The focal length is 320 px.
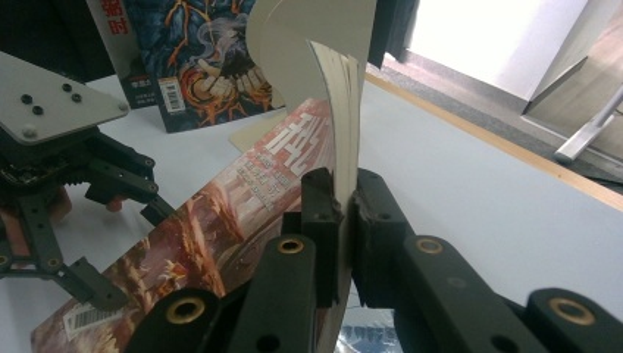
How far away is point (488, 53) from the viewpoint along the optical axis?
159.2 cm

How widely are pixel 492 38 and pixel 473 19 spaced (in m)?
0.134

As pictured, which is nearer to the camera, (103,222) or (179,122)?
(103,222)

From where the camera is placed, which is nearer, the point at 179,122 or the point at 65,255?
the point at 65,255

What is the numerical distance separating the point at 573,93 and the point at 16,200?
2.309 metres

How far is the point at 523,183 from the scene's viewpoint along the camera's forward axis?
0.340 metres

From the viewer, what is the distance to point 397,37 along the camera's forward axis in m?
1.859

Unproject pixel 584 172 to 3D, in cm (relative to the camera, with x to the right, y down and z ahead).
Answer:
(113.2, -1.3, 131.3)

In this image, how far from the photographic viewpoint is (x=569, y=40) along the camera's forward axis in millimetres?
1396

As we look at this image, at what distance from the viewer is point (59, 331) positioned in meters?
0.196

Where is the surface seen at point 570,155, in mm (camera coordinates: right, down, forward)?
(1091, -87, 1330)

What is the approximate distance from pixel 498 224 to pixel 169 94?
1.217ft

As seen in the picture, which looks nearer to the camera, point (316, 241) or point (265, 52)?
point (316, 241)

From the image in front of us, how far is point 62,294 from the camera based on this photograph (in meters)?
0.241

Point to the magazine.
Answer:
[221,227]

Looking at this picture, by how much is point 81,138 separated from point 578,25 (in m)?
1.838

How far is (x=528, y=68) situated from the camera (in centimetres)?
150.2

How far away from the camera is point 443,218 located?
0.303 metres
